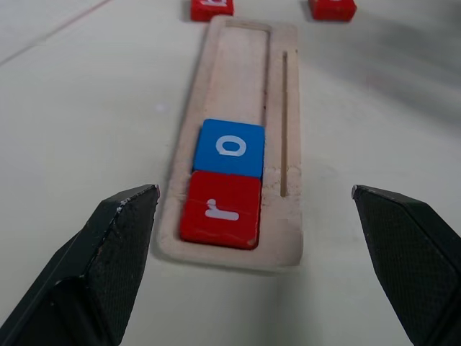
Input: A snug case is made for the pale wooden tray located at (245,83) and another for the red tile located at (221,207). Which case should the gripper reach for to store the red tile located at (221,207), the bigger box or the smaller box?
a: the smaller box b: the bigger box
Output: a
Input: If the red tile located at (221,207) were used as a stand-in for the size of the pale wooden tray located at (245,83), would that underestimate or overestimate the size of the pale wooden tray located at (245,83)?
a: underestimate b: overestimate
Output: a
